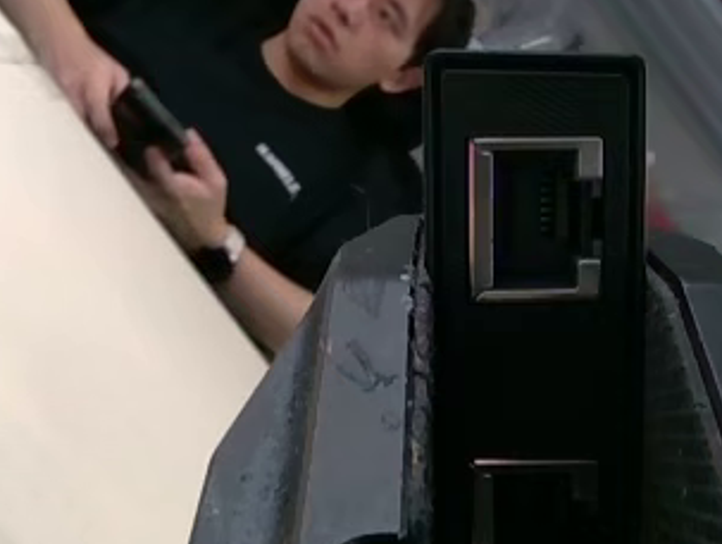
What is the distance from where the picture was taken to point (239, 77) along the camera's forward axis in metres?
1.05

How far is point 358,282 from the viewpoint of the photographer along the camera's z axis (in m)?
0.08

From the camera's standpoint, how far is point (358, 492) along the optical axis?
62mm

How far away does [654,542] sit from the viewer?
3.08 inches

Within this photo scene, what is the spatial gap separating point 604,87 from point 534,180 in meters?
0.01

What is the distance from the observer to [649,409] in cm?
8.0

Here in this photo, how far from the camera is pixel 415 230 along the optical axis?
0.09 meters

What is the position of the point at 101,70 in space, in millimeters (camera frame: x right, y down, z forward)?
(-226, -177, 823)

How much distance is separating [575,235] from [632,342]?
0.01 m

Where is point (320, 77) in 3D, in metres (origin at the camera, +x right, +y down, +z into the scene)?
(-0.046, -0.223, 1.068)

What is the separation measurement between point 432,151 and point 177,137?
77.3cm

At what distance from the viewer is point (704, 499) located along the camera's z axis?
0.214 feet

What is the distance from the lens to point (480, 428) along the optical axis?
0.271ft

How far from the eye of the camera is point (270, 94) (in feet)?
3.49

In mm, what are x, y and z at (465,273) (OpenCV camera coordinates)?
(9, 0, 83)

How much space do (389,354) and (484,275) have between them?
0.053 feet
